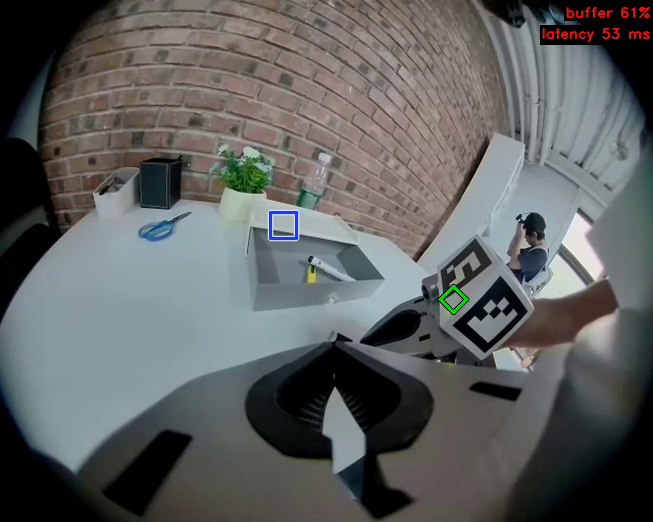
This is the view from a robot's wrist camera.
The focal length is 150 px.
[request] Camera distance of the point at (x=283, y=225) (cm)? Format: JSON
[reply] {"answer_cm": 27.2}
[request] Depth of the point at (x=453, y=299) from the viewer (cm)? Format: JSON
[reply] {"answer_cm": 10.3}
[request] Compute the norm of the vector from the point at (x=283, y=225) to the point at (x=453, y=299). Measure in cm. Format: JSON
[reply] {"answer_cm": 26.8}
